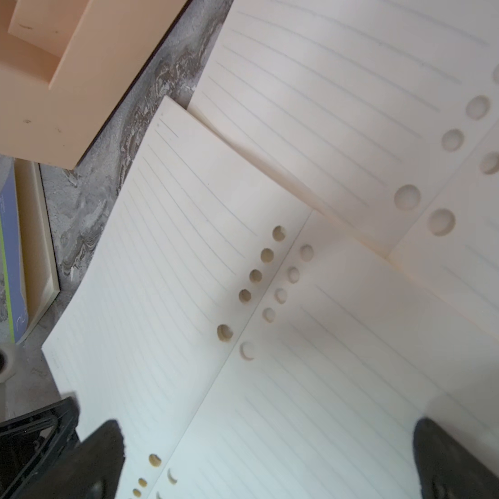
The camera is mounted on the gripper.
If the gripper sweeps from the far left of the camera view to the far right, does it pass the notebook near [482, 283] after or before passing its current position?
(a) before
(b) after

b

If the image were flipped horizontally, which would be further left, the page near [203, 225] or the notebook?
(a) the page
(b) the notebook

b

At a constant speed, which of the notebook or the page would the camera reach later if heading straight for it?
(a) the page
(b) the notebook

a

